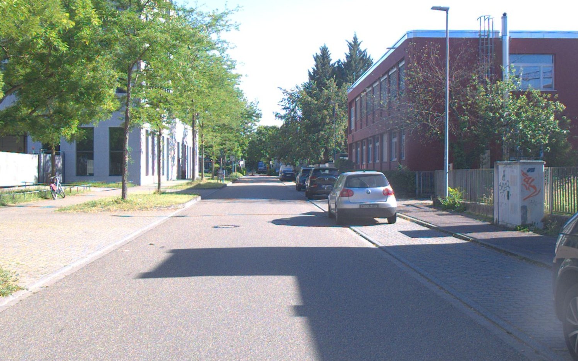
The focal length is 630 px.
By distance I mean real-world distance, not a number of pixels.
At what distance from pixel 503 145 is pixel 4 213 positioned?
72.2 ft

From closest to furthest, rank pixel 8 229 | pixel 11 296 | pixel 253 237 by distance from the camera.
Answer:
pixel 11 296
pixel 253 237
pixel 8 229

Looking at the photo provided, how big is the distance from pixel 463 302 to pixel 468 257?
3658 millimetres

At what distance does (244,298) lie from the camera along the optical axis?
7.65 metres

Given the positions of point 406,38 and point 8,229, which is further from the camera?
point 406,38

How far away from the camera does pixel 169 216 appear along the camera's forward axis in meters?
21.3

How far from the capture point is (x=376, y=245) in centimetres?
1322

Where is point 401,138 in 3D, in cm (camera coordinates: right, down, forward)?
(694, -245, 3857)

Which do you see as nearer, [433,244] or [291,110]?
[433,244]

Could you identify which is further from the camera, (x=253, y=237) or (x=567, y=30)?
(x=567, y=30)

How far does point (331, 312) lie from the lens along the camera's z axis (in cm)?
681

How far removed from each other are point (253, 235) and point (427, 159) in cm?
2214

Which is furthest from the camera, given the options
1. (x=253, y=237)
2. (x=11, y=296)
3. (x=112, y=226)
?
(x=112, y=226)

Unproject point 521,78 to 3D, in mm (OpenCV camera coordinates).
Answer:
(13180, -5530, 35438)

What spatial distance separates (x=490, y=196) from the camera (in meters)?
19.2

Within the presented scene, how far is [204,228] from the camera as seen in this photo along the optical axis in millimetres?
16632

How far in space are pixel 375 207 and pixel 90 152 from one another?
38406 mm

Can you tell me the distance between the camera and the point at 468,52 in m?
35.1

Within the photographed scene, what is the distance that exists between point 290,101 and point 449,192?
175 ft

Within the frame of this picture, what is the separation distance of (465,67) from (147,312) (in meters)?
31.5

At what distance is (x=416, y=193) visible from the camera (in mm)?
31764

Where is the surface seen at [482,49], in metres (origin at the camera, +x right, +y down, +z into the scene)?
(10.89, -7.03, 35.10)

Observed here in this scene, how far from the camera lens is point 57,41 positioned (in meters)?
21.3
